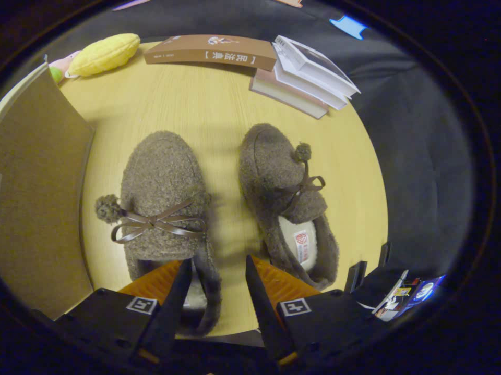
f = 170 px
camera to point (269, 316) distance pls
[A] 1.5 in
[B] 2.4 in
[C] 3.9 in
B
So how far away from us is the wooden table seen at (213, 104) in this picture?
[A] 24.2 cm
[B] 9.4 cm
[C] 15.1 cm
A
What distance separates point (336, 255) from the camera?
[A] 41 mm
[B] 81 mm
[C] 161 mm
C
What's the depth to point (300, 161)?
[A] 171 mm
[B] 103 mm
A
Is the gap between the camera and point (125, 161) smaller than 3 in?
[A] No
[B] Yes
A
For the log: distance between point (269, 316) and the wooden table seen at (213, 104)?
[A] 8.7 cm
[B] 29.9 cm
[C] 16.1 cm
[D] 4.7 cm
B
